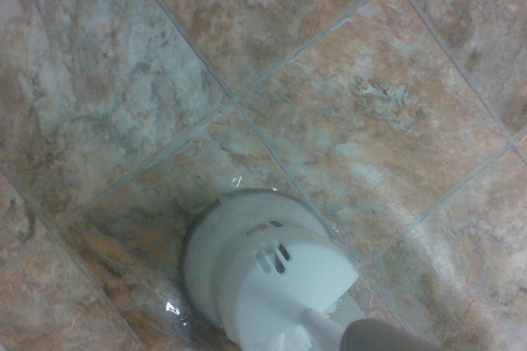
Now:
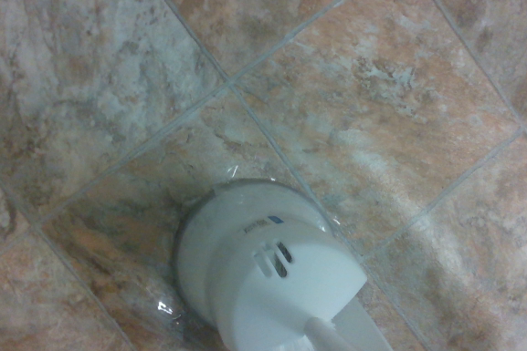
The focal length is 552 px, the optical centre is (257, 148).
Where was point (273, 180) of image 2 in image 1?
[275, 189]
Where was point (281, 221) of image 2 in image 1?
[281, 224]
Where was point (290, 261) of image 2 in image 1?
[288, 259]
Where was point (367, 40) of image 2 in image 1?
[363, 60]
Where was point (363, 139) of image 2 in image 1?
[360, 152]
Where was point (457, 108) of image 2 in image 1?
[448, 124]
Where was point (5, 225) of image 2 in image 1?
[25, 231]
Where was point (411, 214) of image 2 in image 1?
[406, 223]
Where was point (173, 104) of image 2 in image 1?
[182, 119]
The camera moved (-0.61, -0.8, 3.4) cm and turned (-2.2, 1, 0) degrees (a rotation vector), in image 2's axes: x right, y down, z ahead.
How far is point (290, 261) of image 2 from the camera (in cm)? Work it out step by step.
Match in image 1: (288, 259)
Lens distortion: small
Corrected for the turn = (288, 259) rotated by (2.2, -1, 0) degrees = (278, 237)
Disparity in y = 237 - 261 = -24 px
Pixels from centre = 237 - 148 = 89 px
Depth = (focal length × move down - pixels from centre × move ahead) / disparity = (552 × (-0.8) - 89 × 3.4) / (-24) = (-441.6 - 302.6) / (-24) = -744.2 / (-24) = 31.0 cm
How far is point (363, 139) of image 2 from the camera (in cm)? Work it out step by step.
Match in image 1: (360, 152)
Lens distortion: small
Corrected for the turn = (360, 152) rotated by (2.2, -1, 0) degrees = (350, 131)
Disparity in x = 350 - 363 = -13 px
Pixels from centre = 350 - 257 = 93 px
Depth = (focal length × move right - pixels from centre × move ahead) / disparity = (552 × (-0.61) - 93 × 3.4) / (-13) = (-336.72 - 316.2) / (-13) = -652.92 / (-13) = 50.2 cm
